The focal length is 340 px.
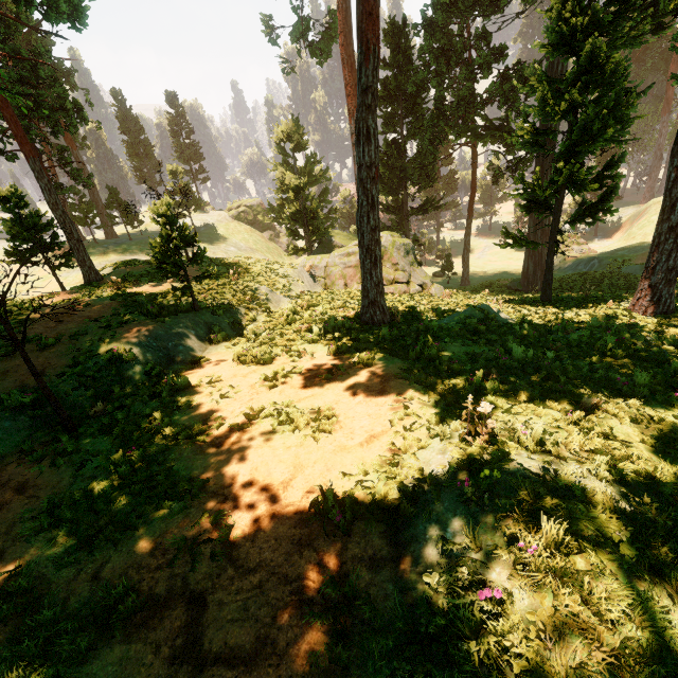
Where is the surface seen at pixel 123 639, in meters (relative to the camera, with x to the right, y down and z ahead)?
(-2.23, 3.10, 3.50)

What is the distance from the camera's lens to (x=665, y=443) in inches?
193

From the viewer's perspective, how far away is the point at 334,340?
1042 cm

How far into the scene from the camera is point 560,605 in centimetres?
260

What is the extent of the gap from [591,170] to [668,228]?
11.4ft

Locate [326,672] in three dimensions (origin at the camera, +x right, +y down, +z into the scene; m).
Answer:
(-0.11, 3.02, 3.07)

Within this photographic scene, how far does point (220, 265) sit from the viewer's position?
19.6m

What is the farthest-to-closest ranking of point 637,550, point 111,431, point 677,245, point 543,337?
point 677,245 → point 543,337 → point 111,431 → point 637,550

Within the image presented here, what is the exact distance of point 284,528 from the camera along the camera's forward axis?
14.7 feet

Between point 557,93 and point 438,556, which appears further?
point 557,93

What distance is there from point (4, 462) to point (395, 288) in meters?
17.8

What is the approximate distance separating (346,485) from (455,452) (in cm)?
164

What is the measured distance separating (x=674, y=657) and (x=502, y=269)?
46707mm

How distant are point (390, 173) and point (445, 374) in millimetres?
32778

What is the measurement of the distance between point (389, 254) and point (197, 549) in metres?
19.2

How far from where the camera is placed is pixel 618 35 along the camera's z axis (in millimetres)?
11875

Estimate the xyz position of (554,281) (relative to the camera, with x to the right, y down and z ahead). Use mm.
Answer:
(19962, -5346, 31391)

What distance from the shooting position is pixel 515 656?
246 centimetres

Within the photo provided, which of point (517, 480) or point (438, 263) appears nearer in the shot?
point (517, 480)

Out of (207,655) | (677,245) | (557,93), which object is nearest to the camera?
(207,655)

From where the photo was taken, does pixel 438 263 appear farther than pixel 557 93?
Yes

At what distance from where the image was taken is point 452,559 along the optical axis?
3400mm

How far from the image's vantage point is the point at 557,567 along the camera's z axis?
2783 millimetres
